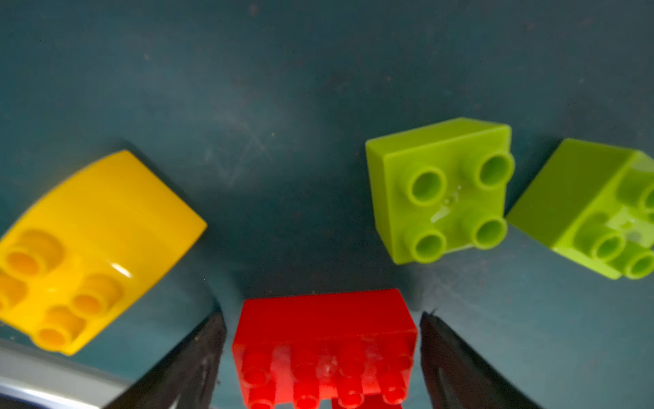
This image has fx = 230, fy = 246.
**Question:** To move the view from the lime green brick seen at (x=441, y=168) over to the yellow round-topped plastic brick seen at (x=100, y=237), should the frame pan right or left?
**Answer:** left

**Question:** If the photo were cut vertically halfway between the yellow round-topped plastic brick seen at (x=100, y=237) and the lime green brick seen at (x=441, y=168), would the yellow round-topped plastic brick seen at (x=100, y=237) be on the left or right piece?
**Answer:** left

